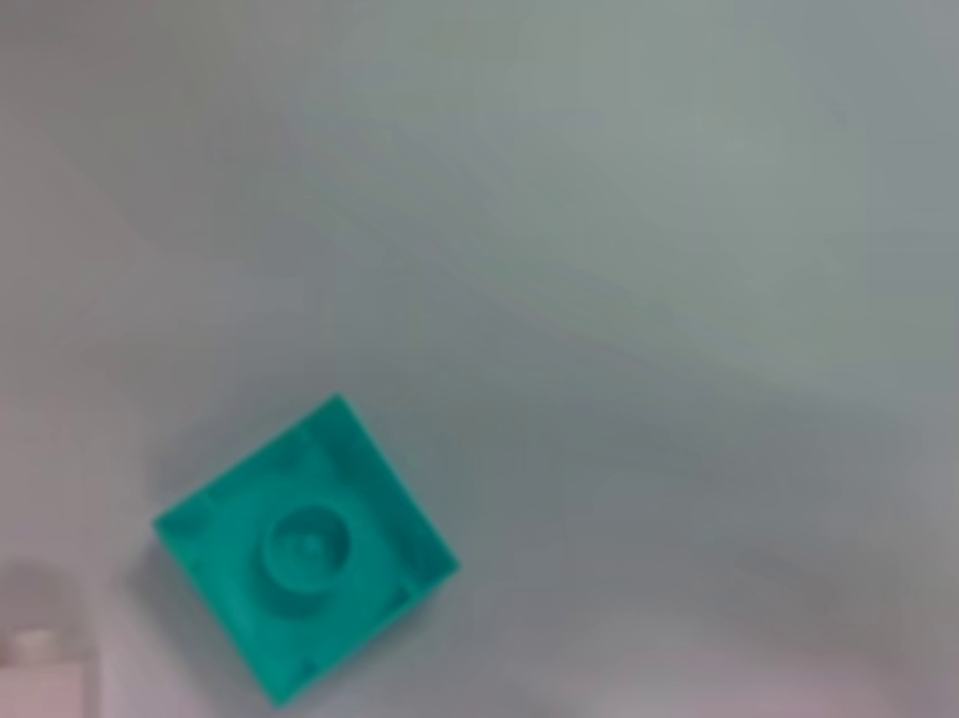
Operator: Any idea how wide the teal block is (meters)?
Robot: approximately 0.031 metres
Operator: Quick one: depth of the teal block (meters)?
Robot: approximately 0.184 metres
